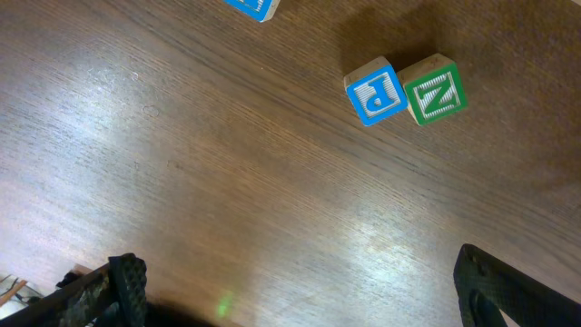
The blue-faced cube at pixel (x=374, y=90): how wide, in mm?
The blue-faced cube at pixel (x=374, y=90): about 29 mm.
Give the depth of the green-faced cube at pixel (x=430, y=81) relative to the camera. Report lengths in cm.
I'd say 17.3 cm.
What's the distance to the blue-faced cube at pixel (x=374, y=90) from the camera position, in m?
About 0.180 m.
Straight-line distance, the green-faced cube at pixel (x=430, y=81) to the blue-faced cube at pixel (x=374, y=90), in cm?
Around 3.2 cm, point to point.
